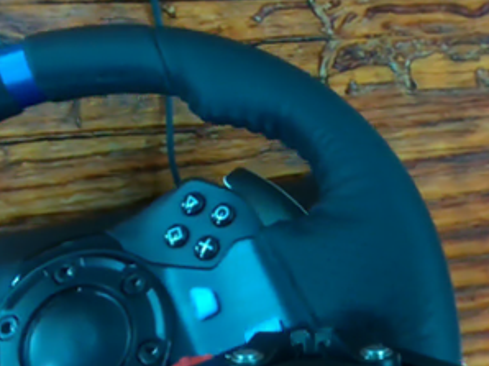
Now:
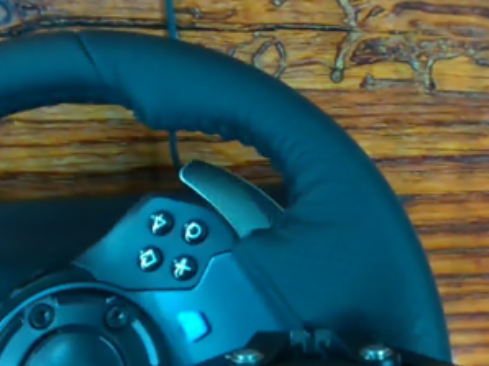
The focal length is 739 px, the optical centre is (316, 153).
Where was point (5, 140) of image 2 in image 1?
[14, 183]
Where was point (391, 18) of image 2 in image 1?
[365, 23]
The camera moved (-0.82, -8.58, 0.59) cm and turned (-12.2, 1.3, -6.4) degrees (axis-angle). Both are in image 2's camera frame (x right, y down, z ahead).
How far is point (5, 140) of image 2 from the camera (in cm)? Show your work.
In image 1: (14, 183)
Lens distortion: small
Corrected for the turn = (14, 183) rotated by (12.2, -1.3, 6.4) degrees = (-4, -12)
Disparity in y = -12 - 140 = -152 px
Pixels from centre = -12 - 153 = -165 px
Depth = (focal length * move down - pixels from centre * move ahead) / disparity = (739 * (-8.58) - (-165) * 0.59) / (-152) = (-6340.62 - (-97.35)) / (-152) = -6243.27 / (-152) = 41.1 cm
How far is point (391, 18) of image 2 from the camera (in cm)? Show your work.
In image 1: (365, 23)
Lens distortion: small
Corrected for the turn = (365, 23) rotated by (12.2, -1.3, 6.4) degrees = (375, -142)
Disparity in y = -142 - 18 = -160 px
Pixels from centre = -142 - 153 = -295 px
Depth = (focal length * move down - pixels from centre * move ahead) / disparity = (739 * (-8.58) - (-295) * 0.59) / (-160) = (-6340.62 - (-174.05)) / (-160) = -6166.57 / (-160) = 38.5 cm
